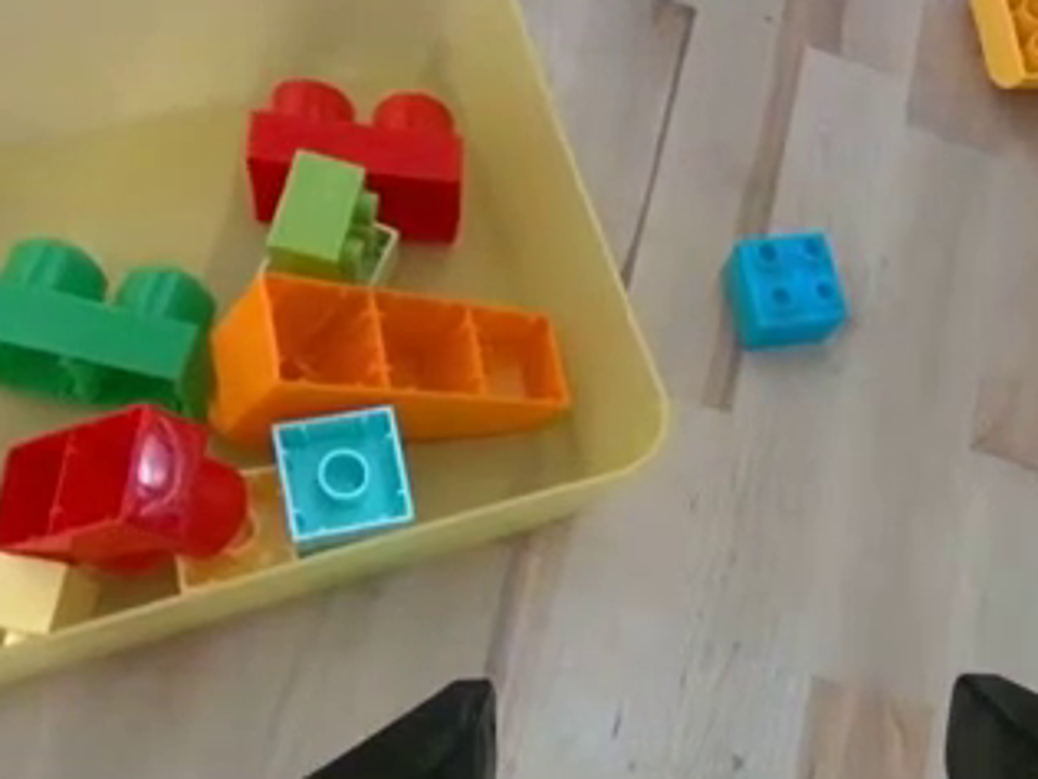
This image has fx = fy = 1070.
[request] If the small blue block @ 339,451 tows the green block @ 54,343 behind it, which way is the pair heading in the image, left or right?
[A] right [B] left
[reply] [A]
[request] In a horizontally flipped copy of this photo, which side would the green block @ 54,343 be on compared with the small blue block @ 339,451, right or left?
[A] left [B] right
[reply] [B]
